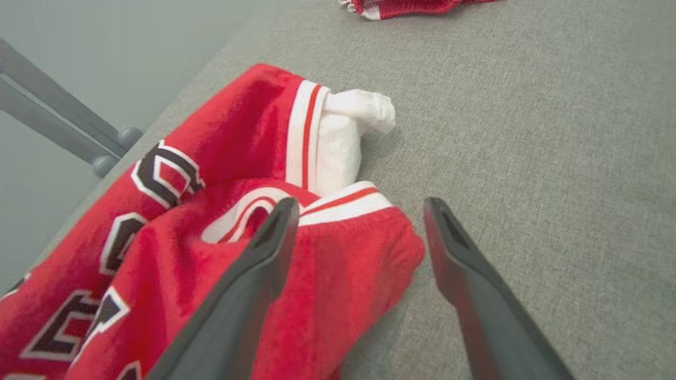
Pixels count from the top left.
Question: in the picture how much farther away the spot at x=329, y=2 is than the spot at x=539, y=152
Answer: Approx. 6.1 in

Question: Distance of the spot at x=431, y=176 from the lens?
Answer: Approx. 8.1 in

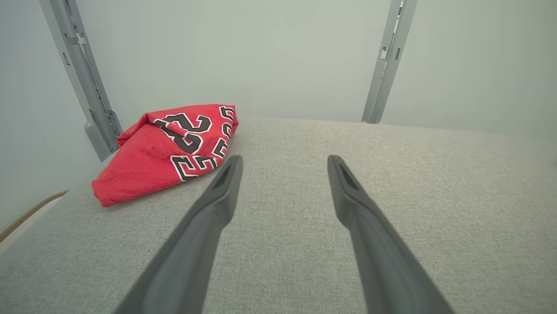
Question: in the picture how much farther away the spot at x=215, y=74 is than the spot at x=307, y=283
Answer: Approx. 21.5 in

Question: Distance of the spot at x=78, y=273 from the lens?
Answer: Approx. 7.6 in

